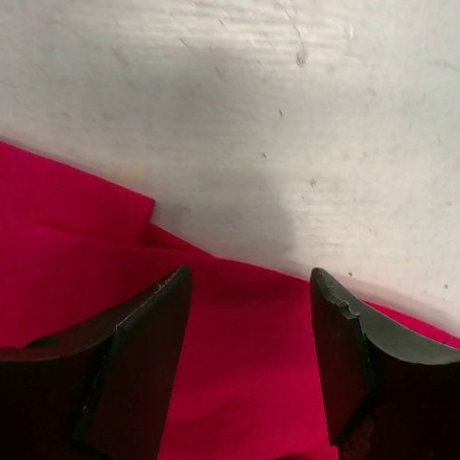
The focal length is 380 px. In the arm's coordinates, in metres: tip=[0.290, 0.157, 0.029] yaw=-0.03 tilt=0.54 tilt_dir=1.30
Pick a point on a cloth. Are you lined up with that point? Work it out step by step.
Cloth: at (45, 267)
Where the gripper would land: (246, 264)
Error right in the image: about -0.079 m
Error up in the image: about 0.005 m
Image right, in the arm's axes = (cos(yaw), sin(yaw)) = (cos(-0.03), sin(-0.03)) = (1.000, -0.030)
Image up, in the arm's axes = (-sin(yaw), cos(yaw)) = (0.030, 1.000)
Move = error right * image right + error up * image up = -0.079 * (1.000, -0.030) + 0.005 * (0.030, 1.000) = (-0.079, 0.007) m
Goal = tip + move = (0.290, 0.157) + (-0.079, 0.007) = (0.211, 0.164) m
Length of the move = sqrt((-0.079)^2 + 0.007^2) = 0.079 m
Lined up (within 0.02 m)? 0.079 >= 0.02, so no
